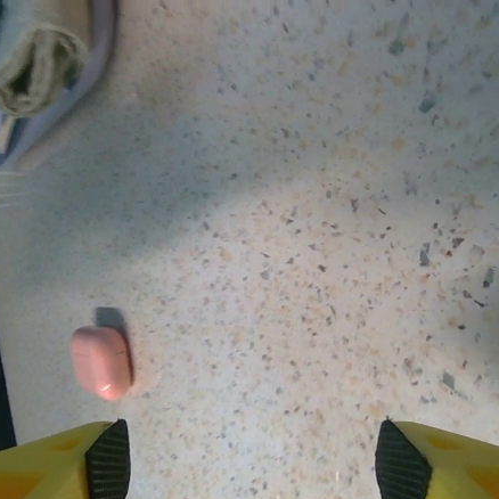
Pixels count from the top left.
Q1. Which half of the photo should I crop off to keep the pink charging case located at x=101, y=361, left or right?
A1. right

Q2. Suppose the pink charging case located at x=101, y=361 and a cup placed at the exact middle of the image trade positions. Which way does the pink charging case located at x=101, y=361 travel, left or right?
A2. right

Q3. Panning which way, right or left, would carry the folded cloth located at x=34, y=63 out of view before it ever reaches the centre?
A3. right

